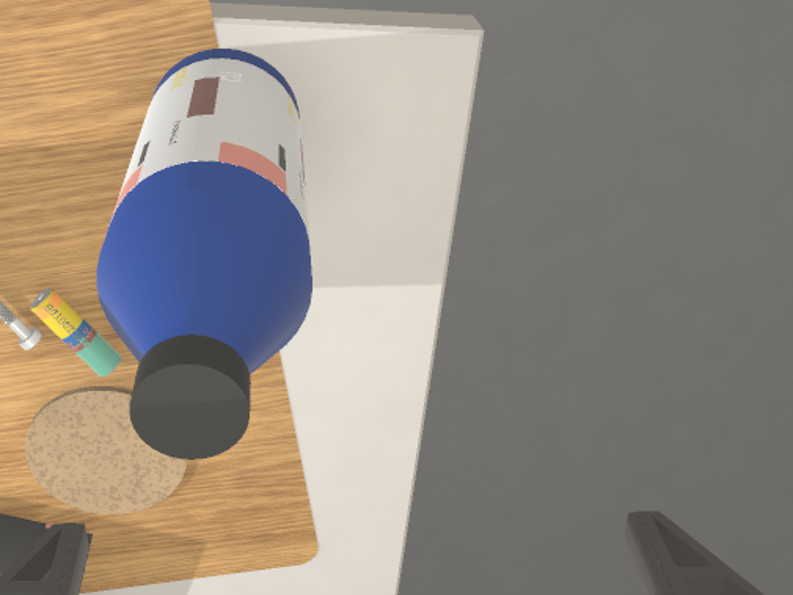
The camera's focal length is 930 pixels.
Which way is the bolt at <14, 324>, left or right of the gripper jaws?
left

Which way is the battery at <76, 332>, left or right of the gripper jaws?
left

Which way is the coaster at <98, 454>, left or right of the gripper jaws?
left

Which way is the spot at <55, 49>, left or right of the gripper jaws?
left

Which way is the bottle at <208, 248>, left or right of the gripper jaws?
left

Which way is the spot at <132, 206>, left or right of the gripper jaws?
left

